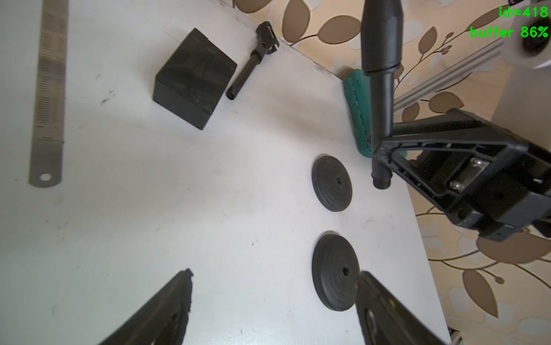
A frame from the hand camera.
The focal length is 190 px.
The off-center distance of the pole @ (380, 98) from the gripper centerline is 90 millimetres to the right.
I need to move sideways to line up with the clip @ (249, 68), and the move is 44 millimetres to the left.
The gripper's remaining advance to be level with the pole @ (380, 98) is 110 millimetres.
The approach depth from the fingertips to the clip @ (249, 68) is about 320 millimetres.
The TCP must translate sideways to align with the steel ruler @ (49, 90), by 224 millimetres to the left.
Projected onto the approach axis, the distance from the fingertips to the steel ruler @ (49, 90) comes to 142 millimetres.
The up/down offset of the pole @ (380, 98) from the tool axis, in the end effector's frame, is 67 millimetres up.
